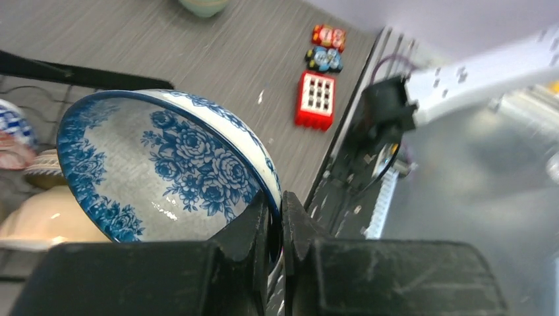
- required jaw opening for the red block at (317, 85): 6.6 cm
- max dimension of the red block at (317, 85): 10.3 cm
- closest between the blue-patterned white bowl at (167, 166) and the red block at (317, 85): the blue-patterned white bowl
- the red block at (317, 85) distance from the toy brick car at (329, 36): 14.2 cm
